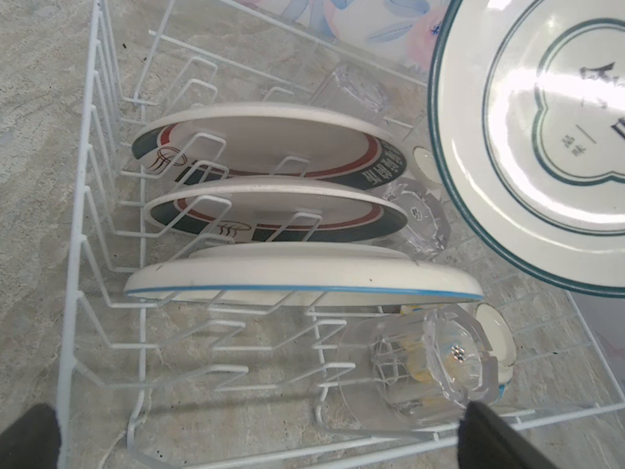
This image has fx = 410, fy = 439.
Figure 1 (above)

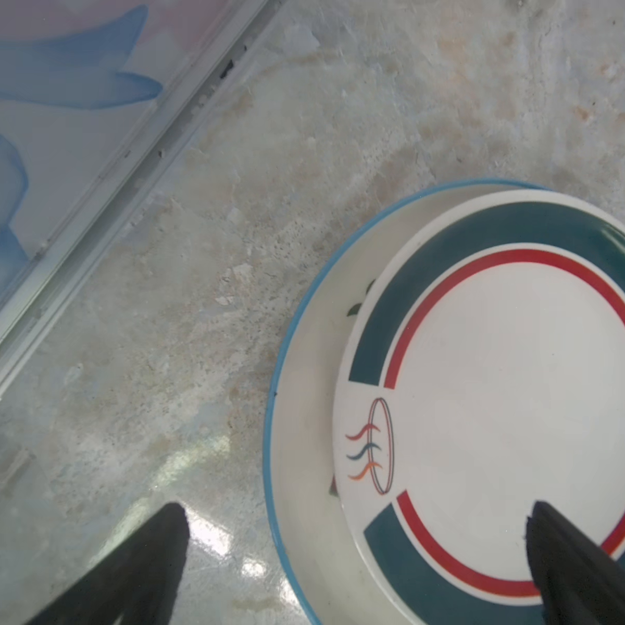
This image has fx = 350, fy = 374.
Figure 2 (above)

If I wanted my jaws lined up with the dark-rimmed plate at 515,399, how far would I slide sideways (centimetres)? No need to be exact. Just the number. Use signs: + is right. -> 8
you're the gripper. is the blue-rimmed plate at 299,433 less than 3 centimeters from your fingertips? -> no
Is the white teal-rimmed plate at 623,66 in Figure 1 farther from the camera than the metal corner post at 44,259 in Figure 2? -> yes
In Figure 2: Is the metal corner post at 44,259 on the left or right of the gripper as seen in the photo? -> left
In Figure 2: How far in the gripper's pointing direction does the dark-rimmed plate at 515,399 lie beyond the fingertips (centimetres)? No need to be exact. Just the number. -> 7
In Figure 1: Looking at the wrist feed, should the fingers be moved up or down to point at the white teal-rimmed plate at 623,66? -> up
